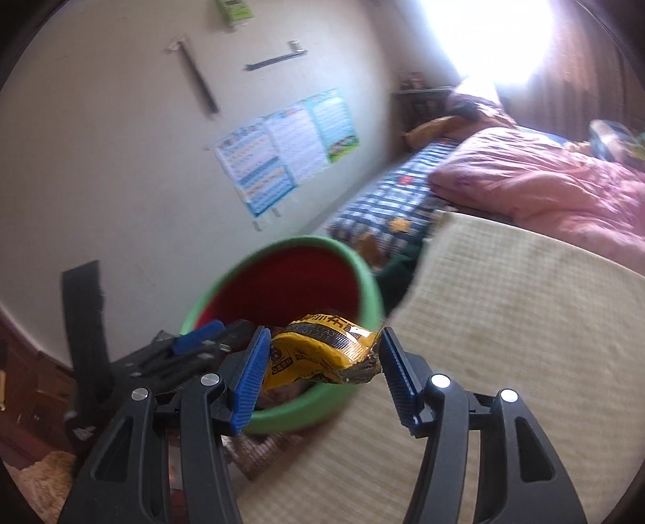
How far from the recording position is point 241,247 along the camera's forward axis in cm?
154.6

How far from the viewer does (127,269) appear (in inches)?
42.09

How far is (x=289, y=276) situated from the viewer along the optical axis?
1.135 feet

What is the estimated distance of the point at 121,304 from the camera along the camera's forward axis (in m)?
1.082

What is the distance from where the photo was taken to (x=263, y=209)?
1568 mm

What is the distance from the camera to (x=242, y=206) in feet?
4.802

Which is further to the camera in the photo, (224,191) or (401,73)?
(401,73)

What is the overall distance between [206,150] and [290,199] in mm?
685

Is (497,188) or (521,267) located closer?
(521,267)

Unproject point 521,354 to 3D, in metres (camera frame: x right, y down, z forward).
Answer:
(0.183, 0.075, 0.165)

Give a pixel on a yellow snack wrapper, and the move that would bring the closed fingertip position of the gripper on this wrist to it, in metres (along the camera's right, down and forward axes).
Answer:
[323,351], offset (-0.001, -0.004, -0.029)

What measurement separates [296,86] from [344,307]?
5.620ft

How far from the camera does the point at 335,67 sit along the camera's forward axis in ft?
4.865

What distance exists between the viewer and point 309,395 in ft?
0.569

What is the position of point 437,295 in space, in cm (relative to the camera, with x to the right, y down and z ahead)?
(12.3, 2.4, 24.7)

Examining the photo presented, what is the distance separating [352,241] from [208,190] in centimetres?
91.8

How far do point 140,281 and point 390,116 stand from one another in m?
2.531

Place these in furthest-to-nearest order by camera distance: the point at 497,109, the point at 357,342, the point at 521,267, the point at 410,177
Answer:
the point at 497,109 → the point at 410,177 → the point at 521,267 → the point at 357,342
